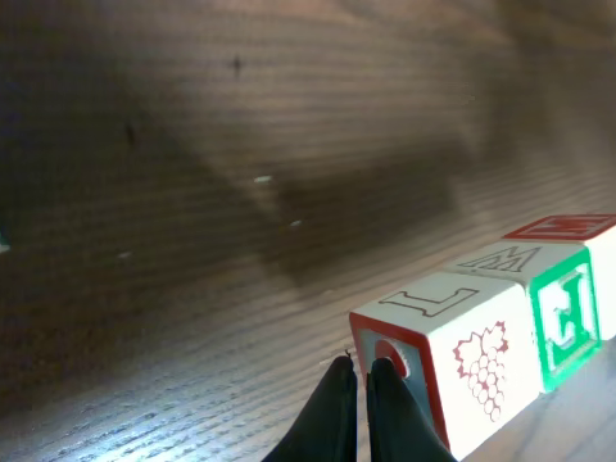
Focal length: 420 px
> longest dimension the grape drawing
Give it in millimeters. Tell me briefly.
19 mm or so.
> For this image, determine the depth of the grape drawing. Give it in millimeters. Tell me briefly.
Its depth is about 88 mm.
